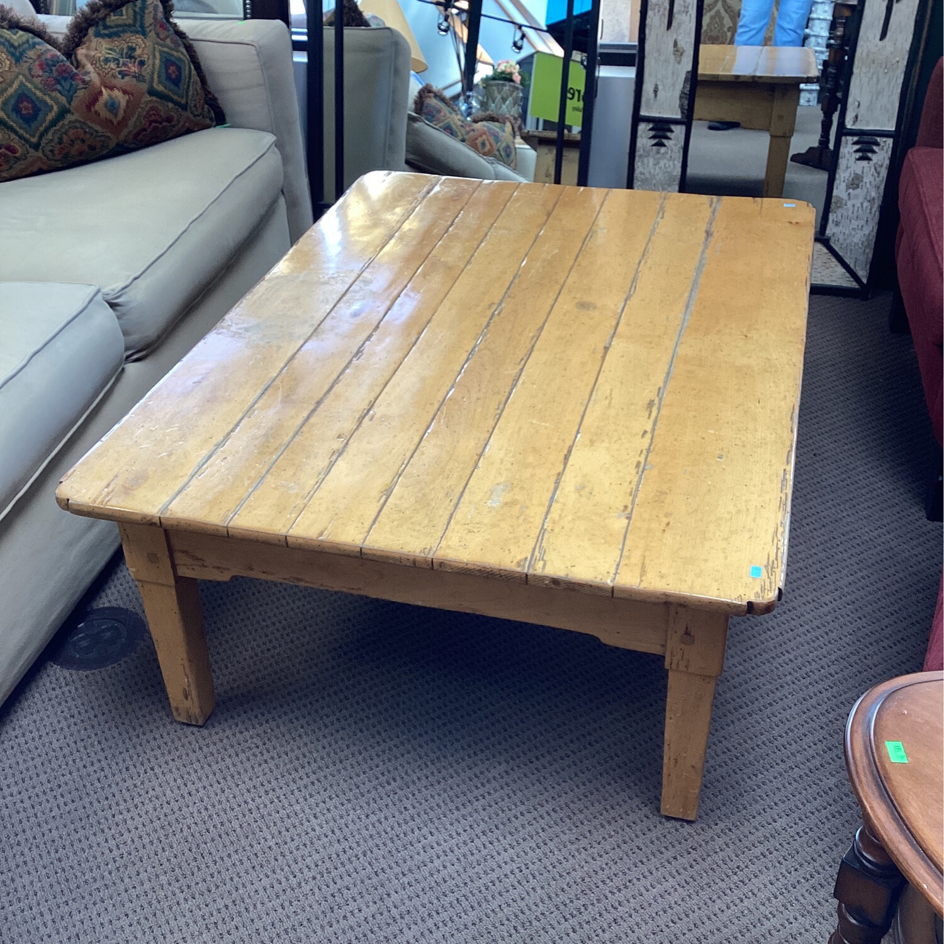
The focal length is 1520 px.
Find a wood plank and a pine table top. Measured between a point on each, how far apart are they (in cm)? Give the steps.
Wood plank: at (423, 588), depth ≈ 216.9 cm
Pine table top: at (498, 393), depth ≈ 230.8 cm
Gap in the image plane ≈ 30.7 cm
Depth gap = 230.8 − 216.9 = 13.9 cm
Straight-line distance = √(gap in the image plane² + depth gap²) = √(30.7² + 13.9²) = 33.7 cm
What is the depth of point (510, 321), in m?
2.451
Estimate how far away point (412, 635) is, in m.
2.489
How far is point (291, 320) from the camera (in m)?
2.443
